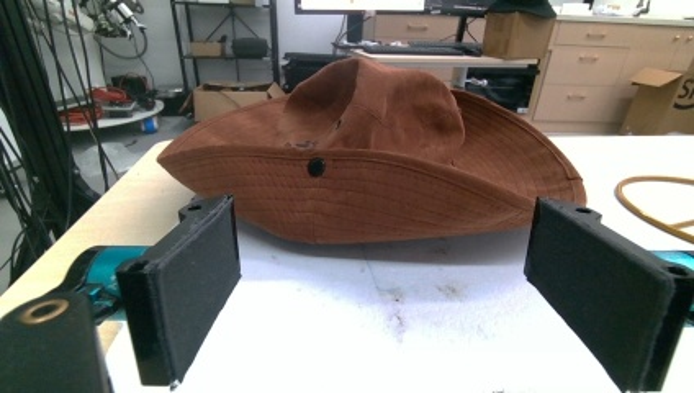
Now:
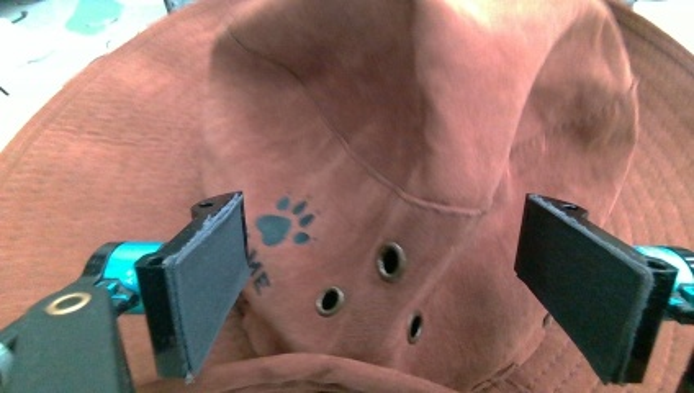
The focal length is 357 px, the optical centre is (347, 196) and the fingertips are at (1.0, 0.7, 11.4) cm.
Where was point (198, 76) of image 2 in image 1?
[275, 119]
